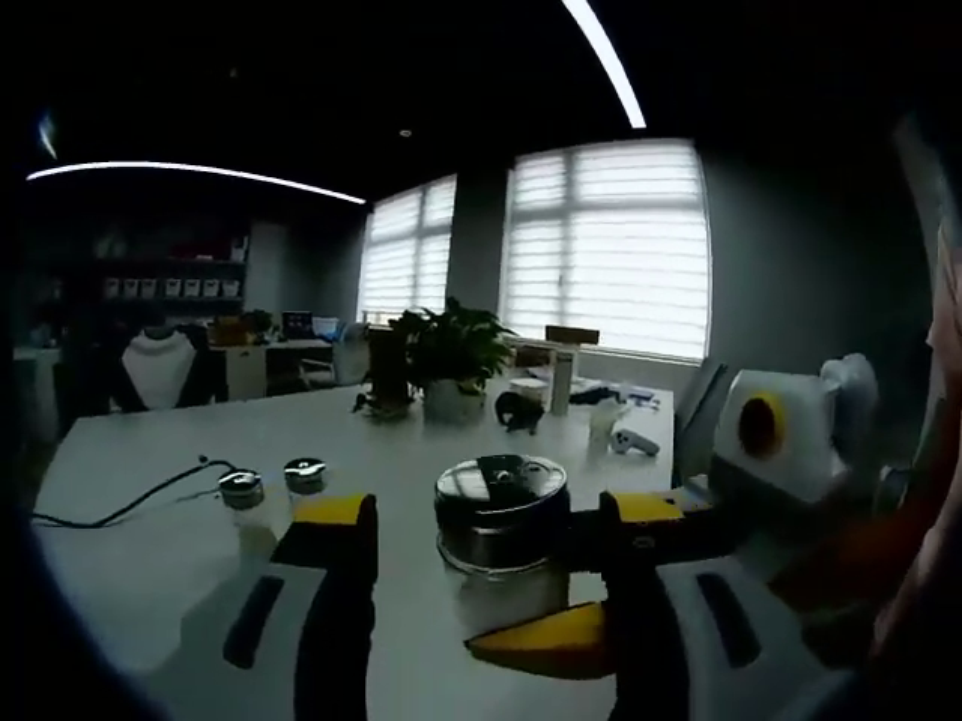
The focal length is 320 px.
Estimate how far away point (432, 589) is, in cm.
28.5
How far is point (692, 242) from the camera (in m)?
1.803
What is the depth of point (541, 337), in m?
2.563
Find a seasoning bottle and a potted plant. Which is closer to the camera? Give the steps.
Seasoning bottle: pixel (302, 472), depth ≈ 29.4 cm
Potted plant: pixel (456, 346), depth ≈ 91.4 cm
Compare the depths: 29.4 < 91.4
Closer: seasoning bottle
